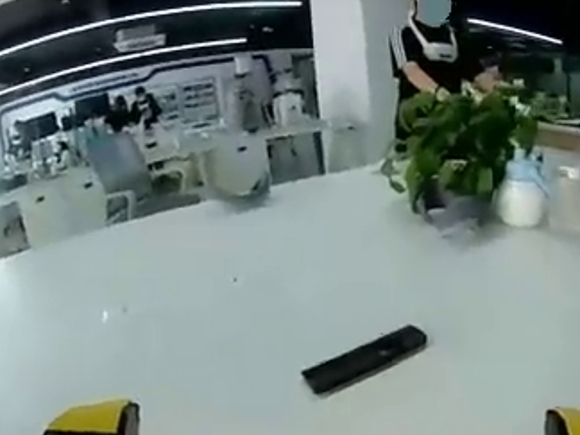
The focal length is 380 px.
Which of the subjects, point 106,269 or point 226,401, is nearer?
point 226,401

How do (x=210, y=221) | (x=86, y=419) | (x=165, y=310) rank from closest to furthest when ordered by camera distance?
(x=86, y=419) < (x=165, y=310) < (x=210, y=221)

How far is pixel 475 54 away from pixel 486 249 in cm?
117.5

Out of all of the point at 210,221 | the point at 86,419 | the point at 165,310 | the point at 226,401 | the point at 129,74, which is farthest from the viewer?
the point at 129,74

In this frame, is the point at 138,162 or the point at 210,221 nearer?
the point at 210,221

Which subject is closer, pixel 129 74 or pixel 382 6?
pixel 382 6

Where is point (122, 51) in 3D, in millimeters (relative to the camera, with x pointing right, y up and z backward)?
(-2190, 2074, -4133)

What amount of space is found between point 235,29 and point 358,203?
13.991 feet

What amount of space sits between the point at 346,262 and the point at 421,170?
279mm

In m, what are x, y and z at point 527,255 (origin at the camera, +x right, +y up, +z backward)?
(0.413, -0.067, -0.567)

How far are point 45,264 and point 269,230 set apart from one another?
62.6 cm

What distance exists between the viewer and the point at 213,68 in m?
4.503

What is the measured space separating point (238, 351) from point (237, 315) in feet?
0.293

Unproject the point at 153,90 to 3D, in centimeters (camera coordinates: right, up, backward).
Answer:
(-176.9, 158.0, -437.3)

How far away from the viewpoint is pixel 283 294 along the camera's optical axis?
58.4 centimetres

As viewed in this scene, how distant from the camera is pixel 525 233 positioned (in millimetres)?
644

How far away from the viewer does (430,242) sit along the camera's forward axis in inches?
26.79

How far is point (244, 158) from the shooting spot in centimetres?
272.1

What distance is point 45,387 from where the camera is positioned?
0.404 meters

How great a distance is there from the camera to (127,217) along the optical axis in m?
1.894

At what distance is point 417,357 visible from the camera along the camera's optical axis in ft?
1.300

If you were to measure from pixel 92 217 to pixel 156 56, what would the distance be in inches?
113.54

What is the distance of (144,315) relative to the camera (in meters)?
0.569
